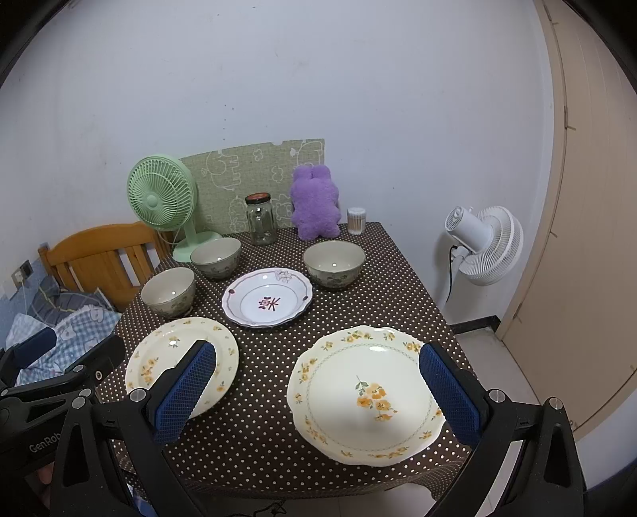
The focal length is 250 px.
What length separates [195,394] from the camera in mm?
86

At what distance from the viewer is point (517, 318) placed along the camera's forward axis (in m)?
0.978

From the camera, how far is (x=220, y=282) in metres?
0.537

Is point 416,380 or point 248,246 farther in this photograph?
point 248,246

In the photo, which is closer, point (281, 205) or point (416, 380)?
point (416, 380)

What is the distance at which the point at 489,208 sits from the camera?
26.48 inches

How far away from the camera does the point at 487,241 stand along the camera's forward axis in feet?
2.065

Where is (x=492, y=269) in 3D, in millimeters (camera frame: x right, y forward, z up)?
(521, 592, 5)

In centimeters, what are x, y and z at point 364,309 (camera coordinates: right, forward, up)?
(8.8, 44.4, -6.9)

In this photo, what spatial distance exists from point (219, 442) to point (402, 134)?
33.56 inches

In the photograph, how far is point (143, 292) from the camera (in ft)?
1.310

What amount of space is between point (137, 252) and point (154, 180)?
43.6 centimetres

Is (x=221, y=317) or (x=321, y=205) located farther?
(x=321, y=205)

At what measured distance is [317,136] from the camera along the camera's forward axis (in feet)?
2.088

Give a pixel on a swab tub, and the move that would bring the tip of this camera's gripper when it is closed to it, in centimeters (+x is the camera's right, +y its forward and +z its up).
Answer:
(356, 221), offset (11.3, 54.9, 17.9)

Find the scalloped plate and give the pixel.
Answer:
(368, 396)

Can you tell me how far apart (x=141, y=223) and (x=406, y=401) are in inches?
35.42

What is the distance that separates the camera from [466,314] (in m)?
1.136

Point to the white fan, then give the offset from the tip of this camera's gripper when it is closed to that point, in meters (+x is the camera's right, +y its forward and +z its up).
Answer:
(484, 247), offset (0.528, 0.511, 0.114)

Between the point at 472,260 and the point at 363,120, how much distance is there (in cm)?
55.5
